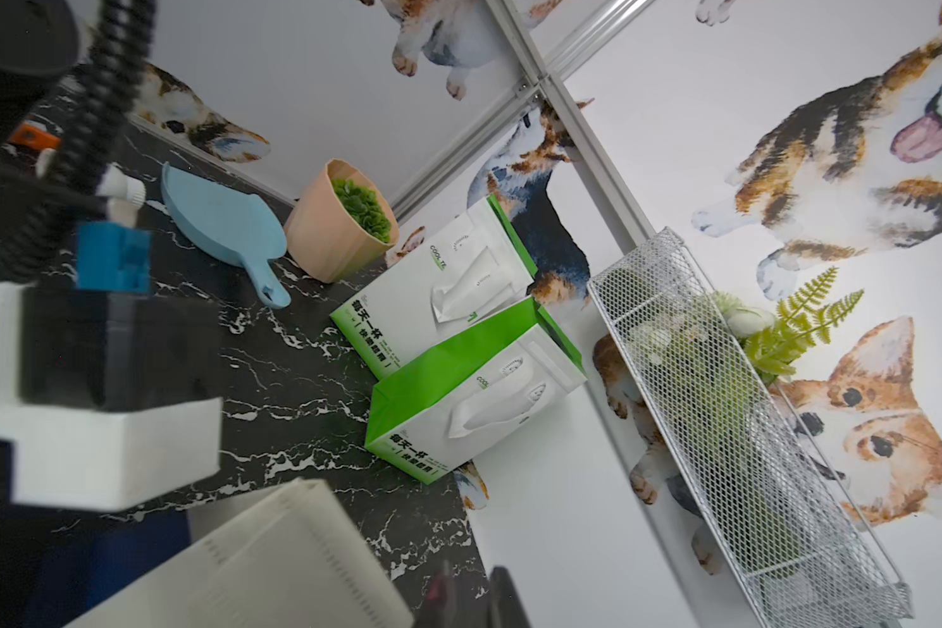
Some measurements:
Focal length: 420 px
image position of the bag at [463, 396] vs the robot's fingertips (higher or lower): Higher
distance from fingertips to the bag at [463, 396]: 15.1 inches
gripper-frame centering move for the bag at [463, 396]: Left by 0.6 inches, then down by 6.7 inches
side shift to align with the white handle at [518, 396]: Right by 1.9 inches
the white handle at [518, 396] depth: 19.2 inches
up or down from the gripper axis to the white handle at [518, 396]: Down
